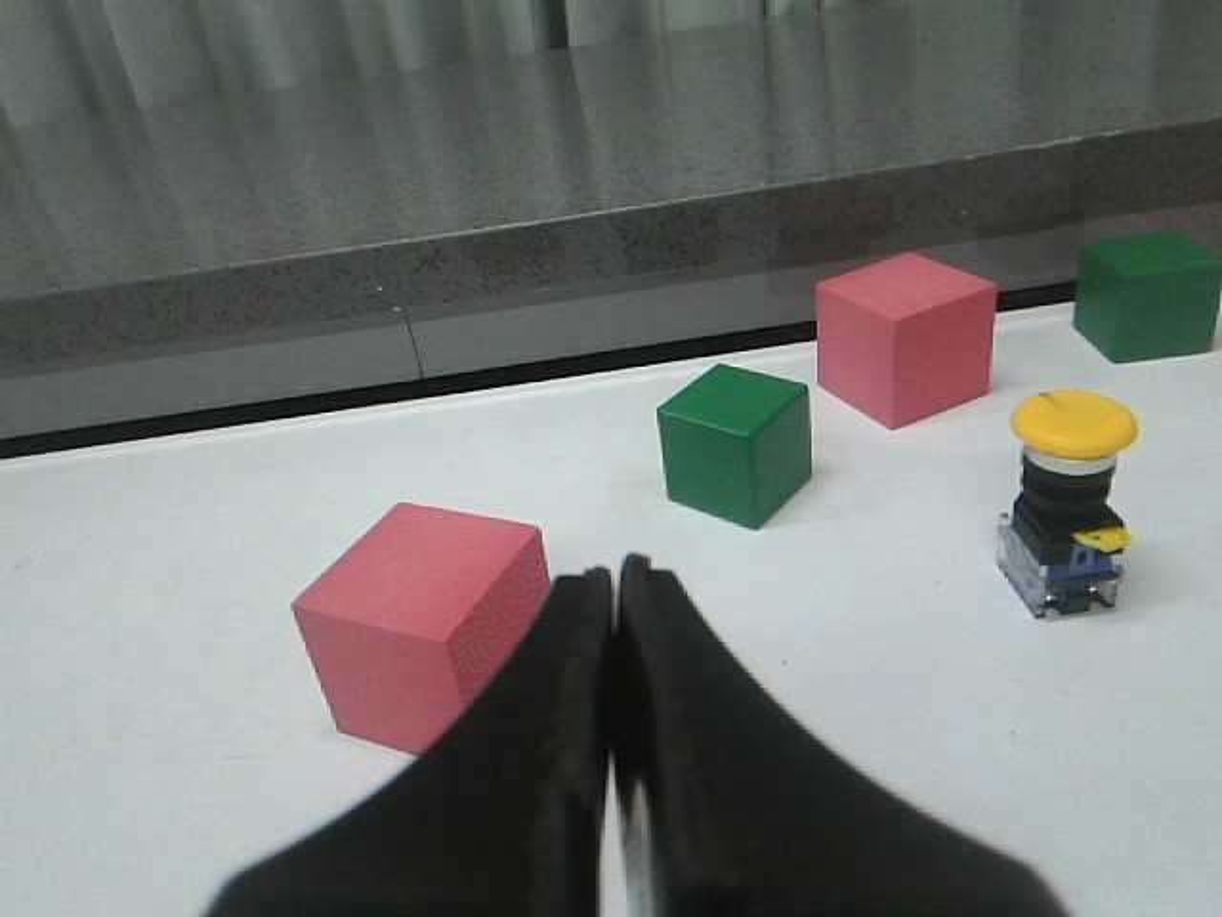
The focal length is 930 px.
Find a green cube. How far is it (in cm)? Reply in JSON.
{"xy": [736, 428], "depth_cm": 38.1}
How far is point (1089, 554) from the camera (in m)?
0.321
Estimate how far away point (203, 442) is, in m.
0.549
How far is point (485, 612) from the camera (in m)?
0.300
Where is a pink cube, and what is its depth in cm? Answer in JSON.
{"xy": [413, 619], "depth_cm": 29.3}
